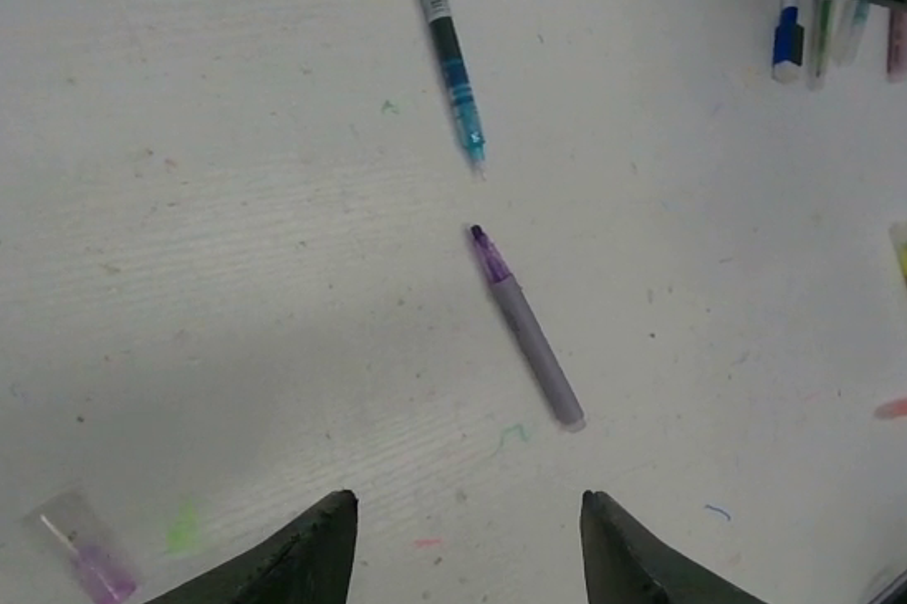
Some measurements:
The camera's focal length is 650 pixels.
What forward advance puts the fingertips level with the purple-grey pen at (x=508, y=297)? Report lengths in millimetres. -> 138
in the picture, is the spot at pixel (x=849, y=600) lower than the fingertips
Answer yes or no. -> yes
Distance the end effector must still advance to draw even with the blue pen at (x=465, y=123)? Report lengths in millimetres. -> 179
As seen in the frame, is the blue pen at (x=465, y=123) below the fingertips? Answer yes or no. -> no
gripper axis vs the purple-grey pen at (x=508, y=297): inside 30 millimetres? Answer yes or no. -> no
